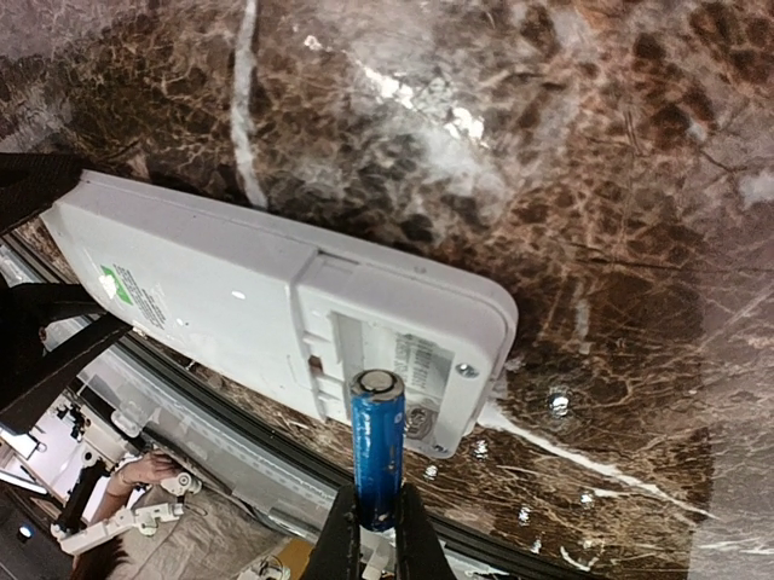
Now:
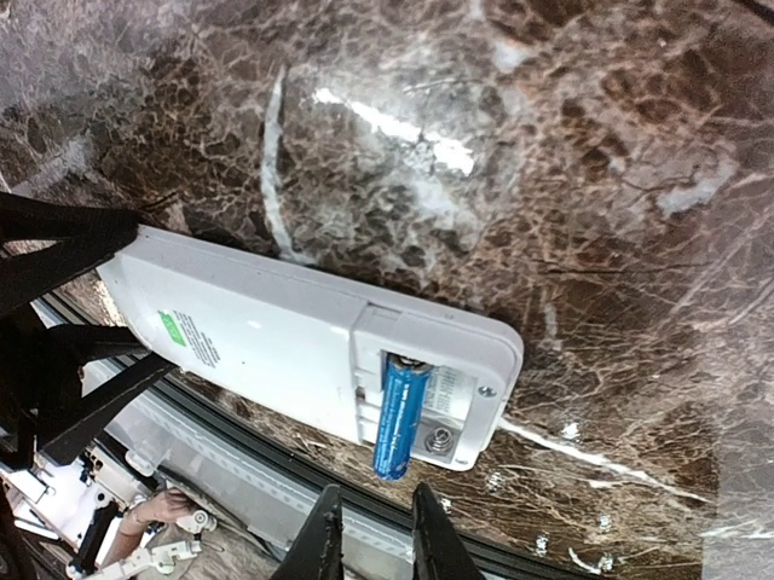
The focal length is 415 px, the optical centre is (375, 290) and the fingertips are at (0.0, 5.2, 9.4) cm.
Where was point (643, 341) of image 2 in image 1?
[688, 352]
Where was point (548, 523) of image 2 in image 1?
[542, 523]
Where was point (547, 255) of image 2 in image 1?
[590, 239]
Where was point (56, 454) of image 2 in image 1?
[10, 423]
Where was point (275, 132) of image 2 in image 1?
[247, 63]
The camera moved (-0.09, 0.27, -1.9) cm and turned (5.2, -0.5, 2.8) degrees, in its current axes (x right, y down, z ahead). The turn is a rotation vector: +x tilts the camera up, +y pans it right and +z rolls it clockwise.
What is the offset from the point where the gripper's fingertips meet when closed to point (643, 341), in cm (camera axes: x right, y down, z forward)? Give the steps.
Match in image 1: (688, 352)
Lens distortion: too large to triangulate
Depth: about 7.6 cm
Right of the camera: about 5.8 cm
Down from the camera: about 1.1 cm
Offset = (right, down, depth) - fingertips = (5.8, 1.1, 7.6) - (0.0, 5.2, 9.4) = (5.8, -4.1, -1.8) cm
If I closed now, would that point be between the fingertips? no
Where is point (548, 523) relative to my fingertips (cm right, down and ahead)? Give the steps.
Match in image 1: (542, 523)
Lens distortion: noticeable, but triangulation still works here
With the camera's turn undone = (542, 523) rotated by (-5.2, 0.5, -2.8) degrees = (569, 567)
Parallax in y = 567 - 523 = 44 px
Pixels from centre = 567 - 290 = 277 px
Depth = (focal length * move down - pixels from centre * move ahead) / parallax = (415 * 0.27 - 277 * (-1.9)) / 44 = (112.05 - (-526.3)) / 44 = 638.35 / 44 = 14.5 cm
Right of the camera: about 7.3 cm
Down from the camera: about 9.8 cm
Offset = (right, down, depth) - fingertips = (7.3, 9.8, 14.5) - (0.0, 5.2, 9.4) = (7.3, 4.6, 5.1) cm
If I closed now, would that point be between the fingertips? no
